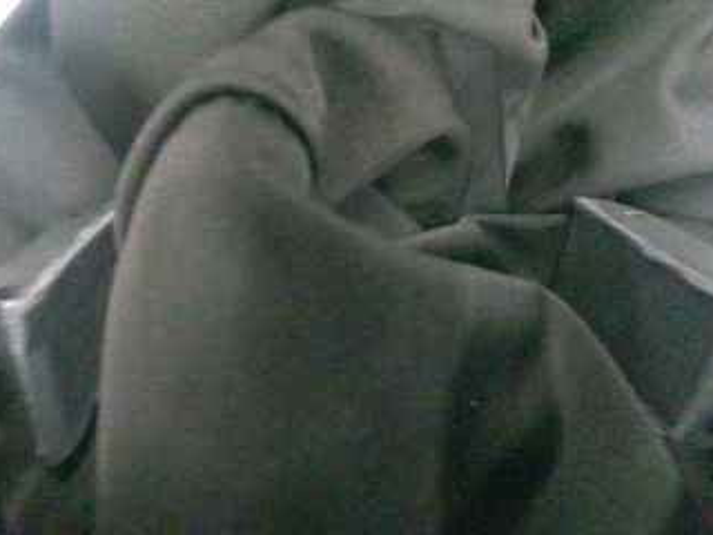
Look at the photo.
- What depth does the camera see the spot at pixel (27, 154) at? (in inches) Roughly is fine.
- approx. 3in
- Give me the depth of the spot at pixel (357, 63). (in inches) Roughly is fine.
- approx. 3in
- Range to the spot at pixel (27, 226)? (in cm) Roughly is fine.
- approx. 8cm
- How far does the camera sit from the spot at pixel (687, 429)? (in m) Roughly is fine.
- approx. 0.07m
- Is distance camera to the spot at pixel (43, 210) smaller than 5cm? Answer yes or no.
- no
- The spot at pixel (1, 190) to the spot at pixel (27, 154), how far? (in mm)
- approx. 8mm
